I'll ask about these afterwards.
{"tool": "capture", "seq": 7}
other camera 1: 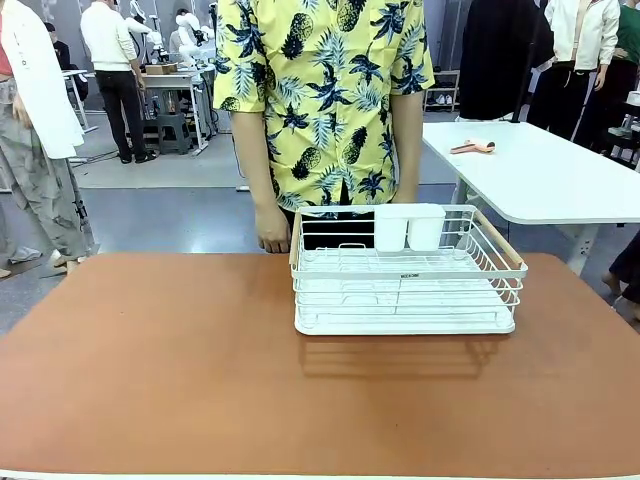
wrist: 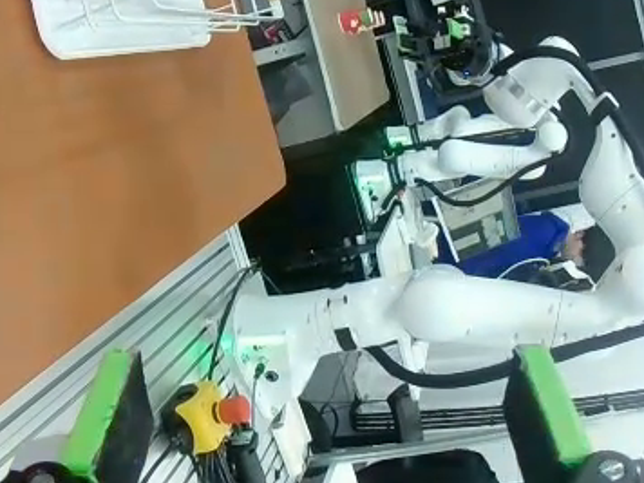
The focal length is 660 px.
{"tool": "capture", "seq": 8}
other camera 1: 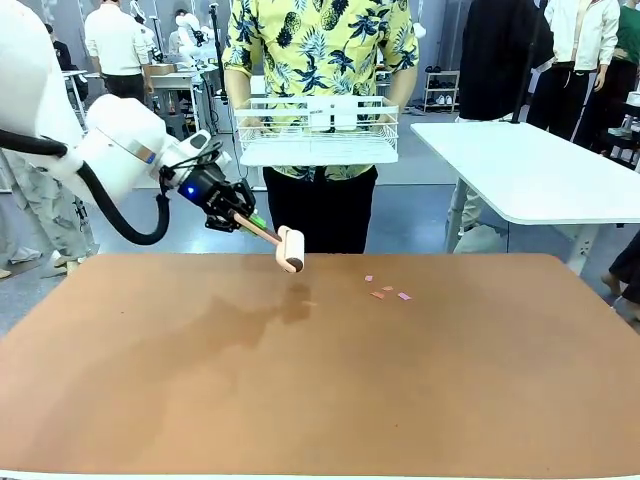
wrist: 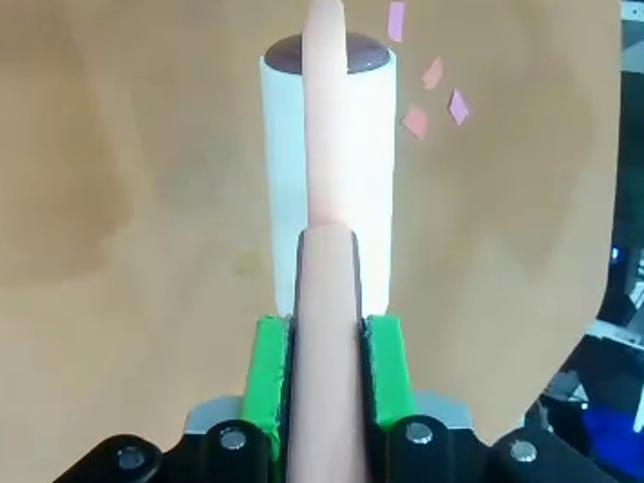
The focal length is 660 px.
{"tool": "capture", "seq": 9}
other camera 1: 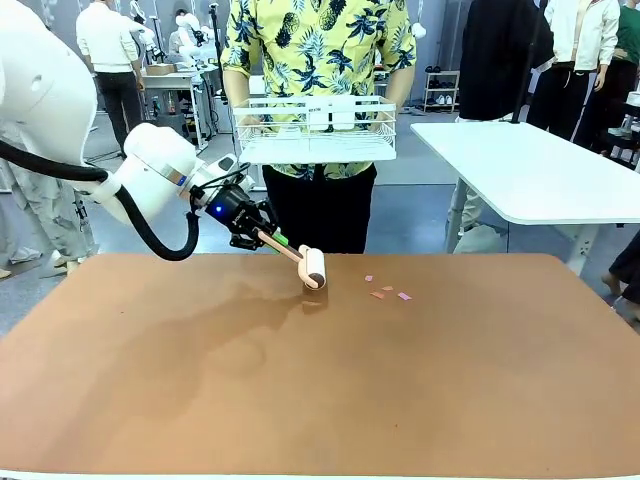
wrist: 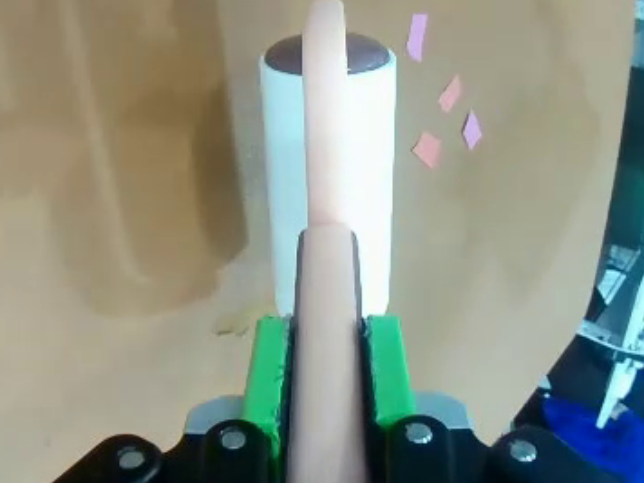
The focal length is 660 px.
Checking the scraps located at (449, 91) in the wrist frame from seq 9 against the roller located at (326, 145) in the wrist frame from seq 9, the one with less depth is the roller.
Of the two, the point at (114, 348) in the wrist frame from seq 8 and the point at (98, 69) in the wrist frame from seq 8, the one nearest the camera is the point at (98, 69) in the wrist frame from seq 8.
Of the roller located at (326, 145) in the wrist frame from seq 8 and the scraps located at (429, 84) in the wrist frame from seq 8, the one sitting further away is the scraps.
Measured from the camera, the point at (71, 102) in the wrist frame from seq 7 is 63.3 cm away.
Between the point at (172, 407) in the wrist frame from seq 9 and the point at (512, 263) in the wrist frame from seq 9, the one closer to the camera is the point at (172, 407) in the wrist frame from seq 9.
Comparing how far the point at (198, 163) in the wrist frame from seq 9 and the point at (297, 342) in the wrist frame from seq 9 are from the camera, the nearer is the point at (297, 342) in the wrist frame from seq 9.
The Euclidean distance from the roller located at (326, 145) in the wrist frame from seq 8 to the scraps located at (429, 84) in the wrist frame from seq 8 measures 26.4 cm.
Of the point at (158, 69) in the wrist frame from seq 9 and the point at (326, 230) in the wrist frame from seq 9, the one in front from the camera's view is the point at (326, 230) in the wrist frame from seq 9.
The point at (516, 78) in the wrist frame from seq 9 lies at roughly 43.6 cm from the camera.
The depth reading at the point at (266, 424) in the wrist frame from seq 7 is 108.7 cm.
